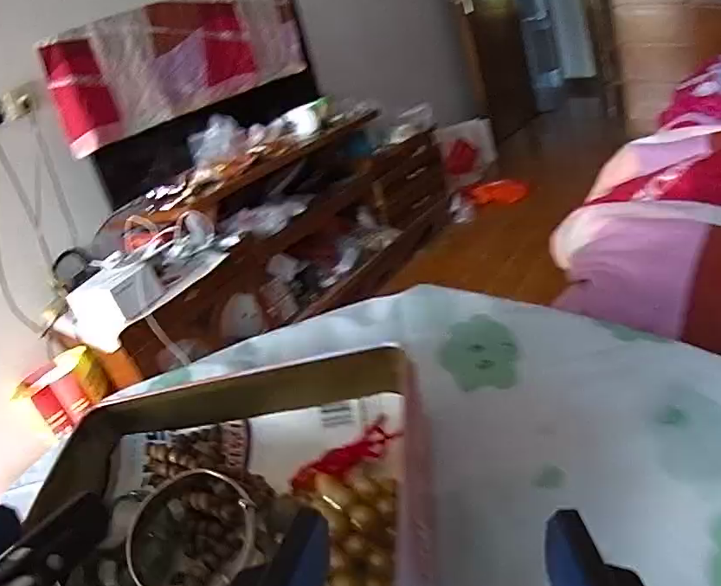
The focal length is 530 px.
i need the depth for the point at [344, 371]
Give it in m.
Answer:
0.259 meters
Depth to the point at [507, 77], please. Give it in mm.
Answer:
3146 millimeters
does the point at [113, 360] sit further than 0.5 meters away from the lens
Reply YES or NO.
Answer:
YES
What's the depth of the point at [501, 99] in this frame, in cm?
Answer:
308.2 centimeters
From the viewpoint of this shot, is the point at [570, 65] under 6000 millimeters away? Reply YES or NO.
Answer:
YES
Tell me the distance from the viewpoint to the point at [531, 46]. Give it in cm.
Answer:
350.7 centimeters
